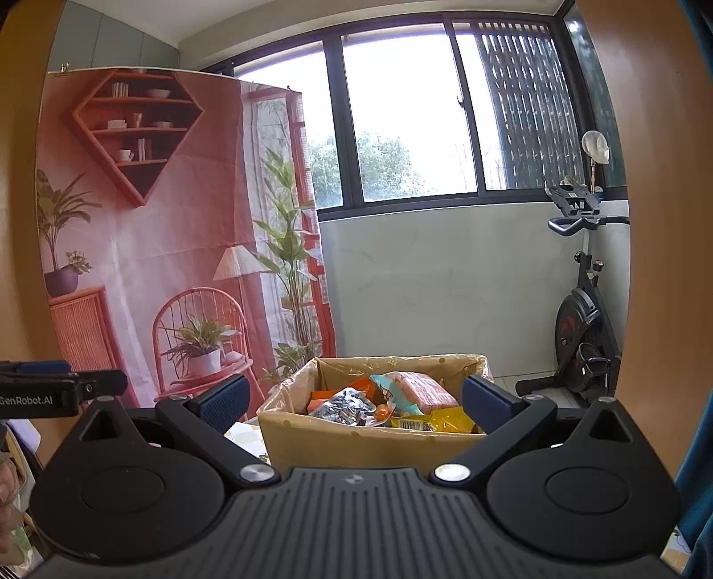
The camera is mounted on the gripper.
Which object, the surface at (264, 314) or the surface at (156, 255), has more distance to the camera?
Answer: the surface at (264, 314)
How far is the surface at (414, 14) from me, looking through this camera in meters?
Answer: approx. 1.57 metres
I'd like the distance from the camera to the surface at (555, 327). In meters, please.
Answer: approx. 1.56 metres
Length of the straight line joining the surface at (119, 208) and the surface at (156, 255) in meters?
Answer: approx. 0.22 metres
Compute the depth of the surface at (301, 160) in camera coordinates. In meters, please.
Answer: approx. 1.53 metres
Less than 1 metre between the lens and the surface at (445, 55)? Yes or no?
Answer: no
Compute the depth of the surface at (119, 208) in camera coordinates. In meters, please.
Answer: approx. 0.88 metres
